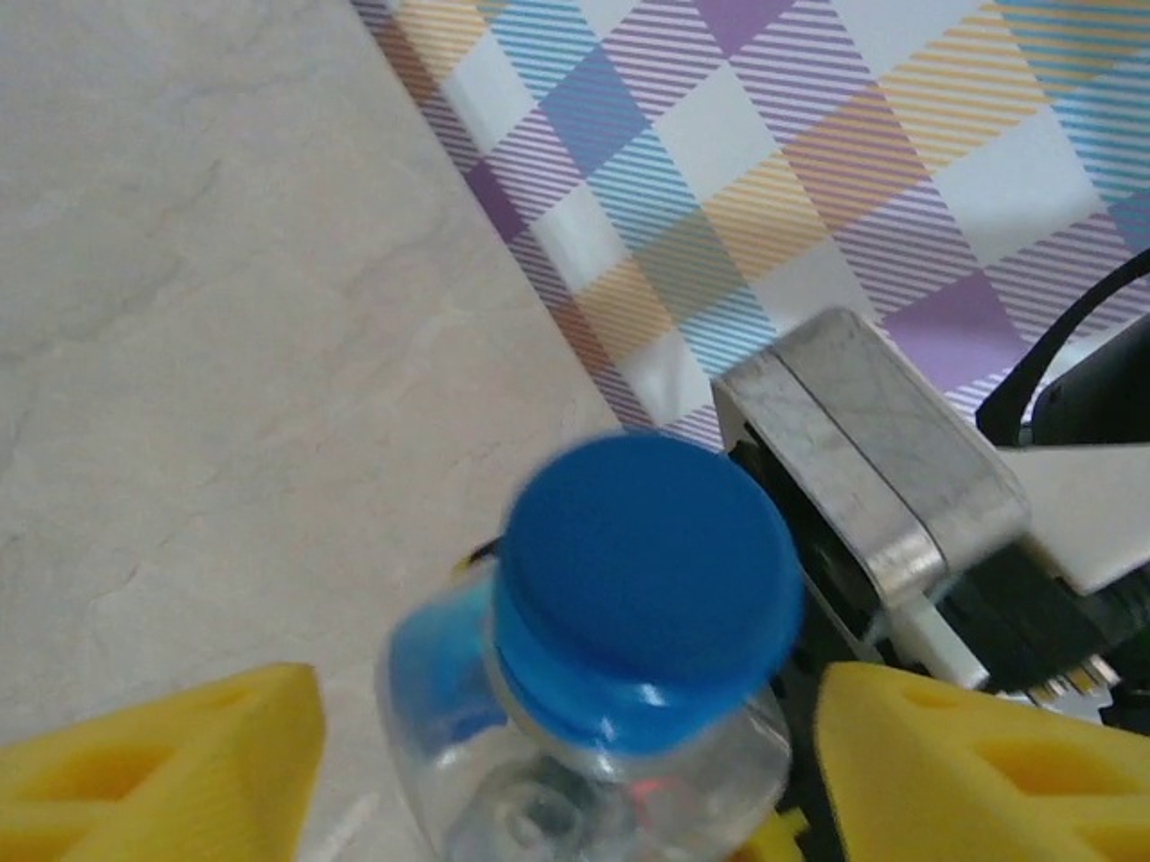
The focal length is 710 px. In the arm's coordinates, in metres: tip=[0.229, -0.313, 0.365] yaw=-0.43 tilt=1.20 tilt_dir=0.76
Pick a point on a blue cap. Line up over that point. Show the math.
Blue cap: at (647, 566)
Going straight down, the gripper lands at: (570, 700)
Error right in the image ≈ -0.016 m (measured in the arm's xy plane; from this camera angle, the point appears right of the landing spot)
Error up in the image ≈ 0.006 m
Image right, in the arm's axes = (cos(yaw), sin(yaw)) = (cos(-0.43), sin(-0.43)) = (0.909, -0.417)
Image up, in the arm's axes = (-sin(yaw), cos(yaw)) = (0.417, 0.909)
Move = error right × image right + error up × image up = -0.016 × (0.909, -0.417) + 0.006 × (0.417, 0.909) = (-0.012, 0.012) m
Goal = tip + move = (0.229, -0.313) + (-0.012, 0.012) = (0.217, -0.301) m
Length of the move = √((-0.012)² + 0.012²) = 0.017 m
Lined up before the move (within 0.02 m)? 0.017 < 0.02, so yes
